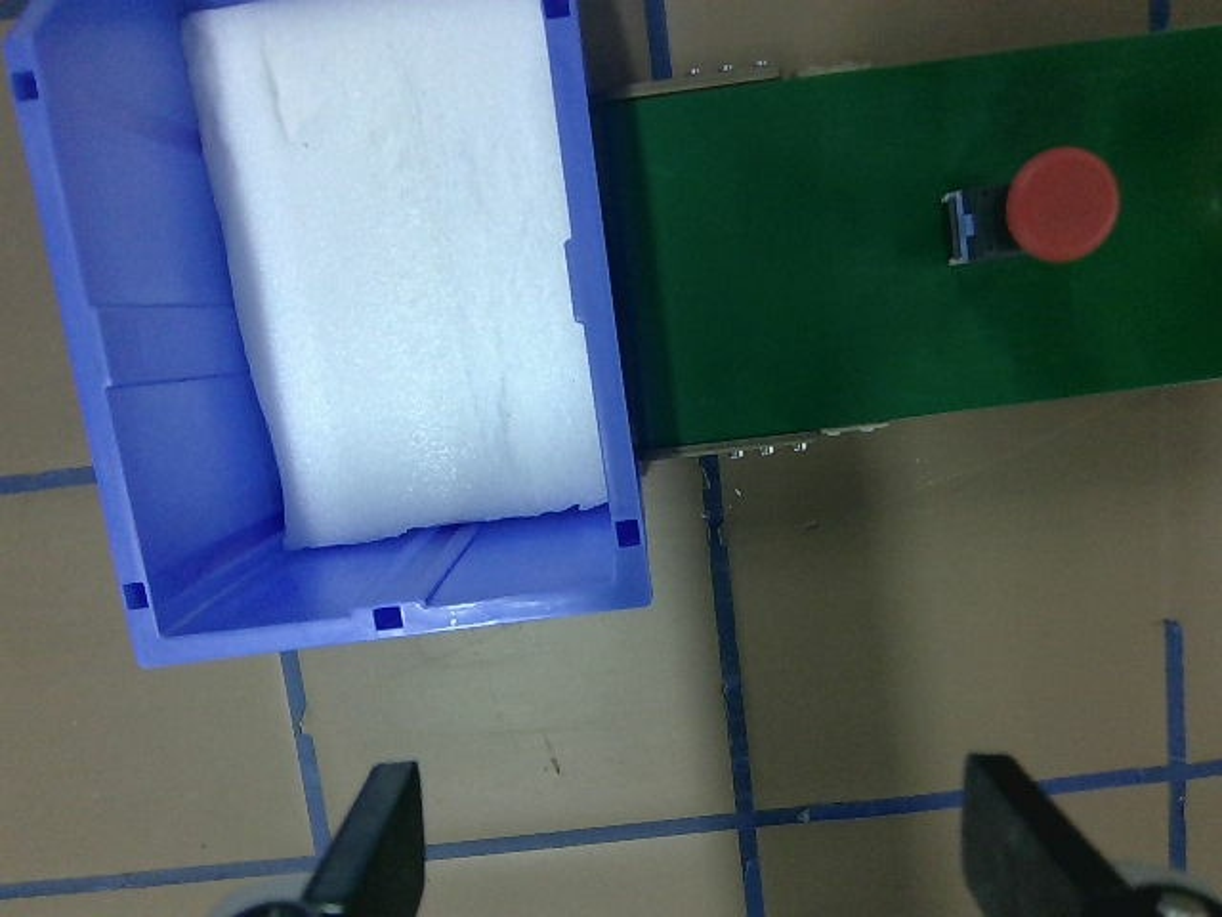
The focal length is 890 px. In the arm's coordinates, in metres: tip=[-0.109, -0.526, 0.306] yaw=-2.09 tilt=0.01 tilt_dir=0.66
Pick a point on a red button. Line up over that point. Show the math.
Red button: at (1062, 205)
Going straight down, the gripper lands at: (649, 505)
Error right in the image ≈ 0.151 m
Error up in the image ≈ 0.130 m
Image right, in the arm's axes = (cos(yaw), sin(yaw)) = (cos(-2.09), sin(-2.09)) = (-0.496, -0.868)
Image up, in the arm's axes = (-sin(yaw), cos(yaw)) = (0.868, -0.496)
Move = error right · image right + error up · image up = 0.151 · (-0.496, -0.868) + 0.130 · (0.868, -0.496) = (0.038, -0.196) m
Goal = tip + move = (-0.109, -0.526) + (0.038, -0.196) = (-0.071, -0.722) m
Length of the move = √(0.038² + (-0.196)²) = 0.200 m
Lined up before moving (within 0.02 m)? 0.200 ≥ 0.02, so no
